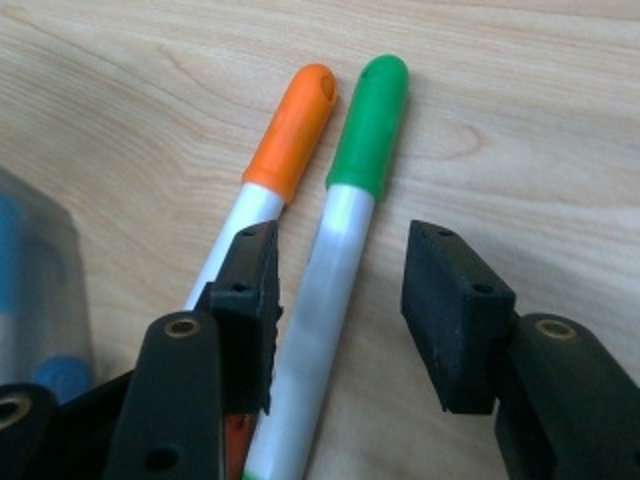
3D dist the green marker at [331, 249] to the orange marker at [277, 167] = 32mm.
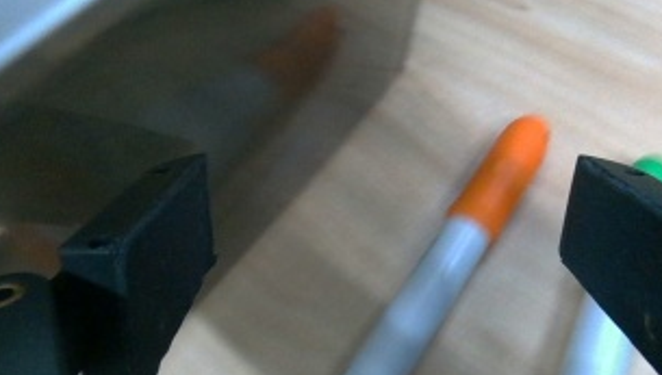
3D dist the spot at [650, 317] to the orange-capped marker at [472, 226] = 68mm.
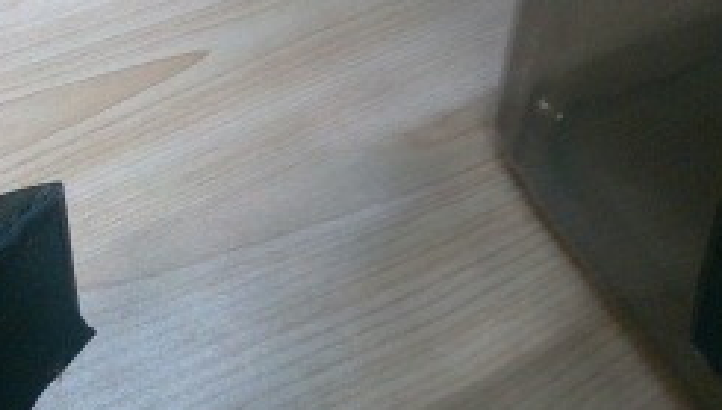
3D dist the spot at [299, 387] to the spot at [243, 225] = 41mm.
